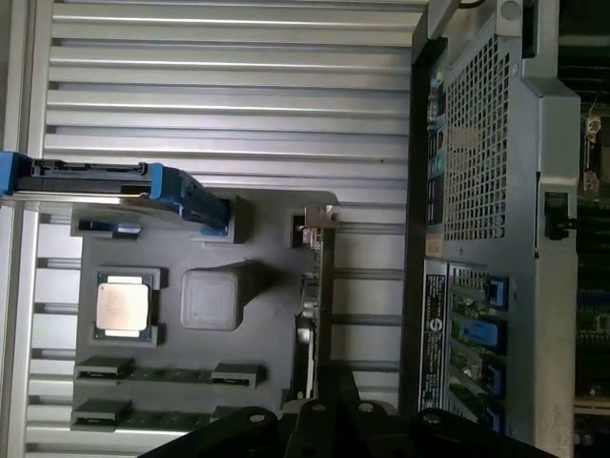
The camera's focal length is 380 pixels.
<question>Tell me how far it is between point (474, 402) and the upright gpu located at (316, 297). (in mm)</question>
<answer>126 millimetres</answer>
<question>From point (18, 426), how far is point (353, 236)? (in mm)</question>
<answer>335 millimetres</answer>
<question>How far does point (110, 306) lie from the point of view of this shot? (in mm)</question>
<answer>305 millimetres</answer>
